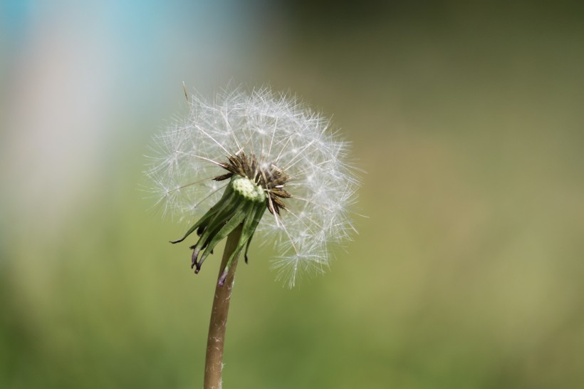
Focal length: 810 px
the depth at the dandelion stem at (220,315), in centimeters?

15.3 cm from the camera.

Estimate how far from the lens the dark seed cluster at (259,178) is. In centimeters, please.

Its depth is about 15.4 cm.

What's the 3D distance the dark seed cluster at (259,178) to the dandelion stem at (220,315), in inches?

Looks like 1.1 in.

